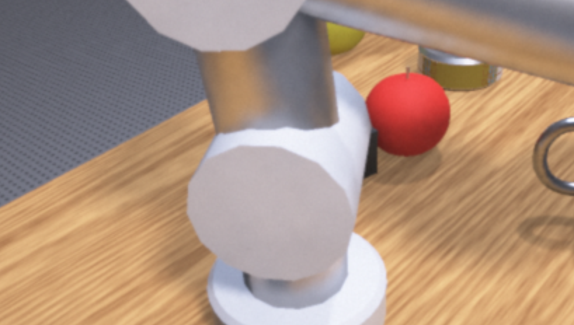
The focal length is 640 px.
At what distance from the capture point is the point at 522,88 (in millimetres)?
633

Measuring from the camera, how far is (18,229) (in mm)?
499

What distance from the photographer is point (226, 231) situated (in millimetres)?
316

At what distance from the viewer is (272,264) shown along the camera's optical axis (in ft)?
1.057

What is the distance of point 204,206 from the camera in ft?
1.017

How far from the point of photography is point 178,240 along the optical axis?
18.61 inches

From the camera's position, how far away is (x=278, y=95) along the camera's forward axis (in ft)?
0.940

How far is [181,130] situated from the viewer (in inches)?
24.14

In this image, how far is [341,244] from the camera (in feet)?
1.006

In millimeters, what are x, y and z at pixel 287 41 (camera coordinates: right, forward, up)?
(0, 275, 52)
